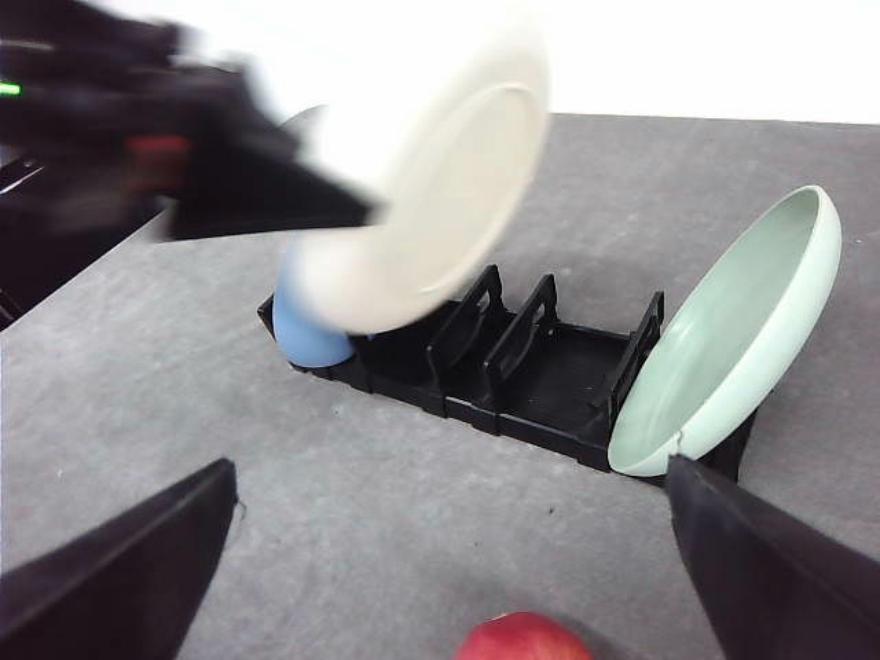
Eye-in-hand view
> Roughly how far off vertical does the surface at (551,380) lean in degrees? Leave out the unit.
89
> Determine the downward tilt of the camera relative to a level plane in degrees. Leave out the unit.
41
